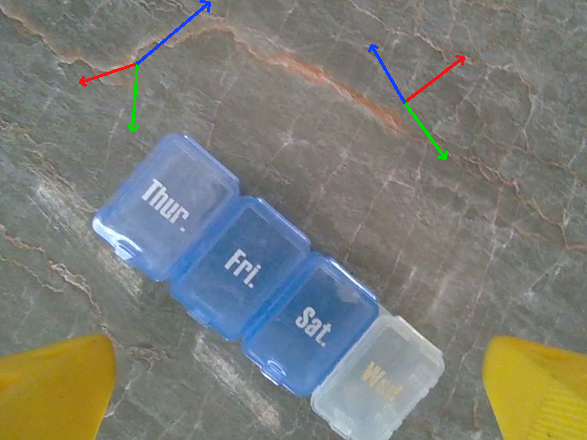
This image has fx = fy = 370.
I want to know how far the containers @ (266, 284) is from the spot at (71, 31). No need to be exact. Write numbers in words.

eleven centimetres

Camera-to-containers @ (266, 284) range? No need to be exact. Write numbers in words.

twelve centimetres

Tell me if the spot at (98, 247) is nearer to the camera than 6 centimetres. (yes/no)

no

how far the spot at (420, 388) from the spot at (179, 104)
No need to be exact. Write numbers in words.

thirteen centimetres

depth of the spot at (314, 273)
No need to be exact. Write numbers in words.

twelve centimetres

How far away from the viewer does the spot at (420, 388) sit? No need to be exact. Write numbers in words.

twelve centimetres

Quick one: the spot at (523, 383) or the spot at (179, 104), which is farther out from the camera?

the spot at (179, 104)

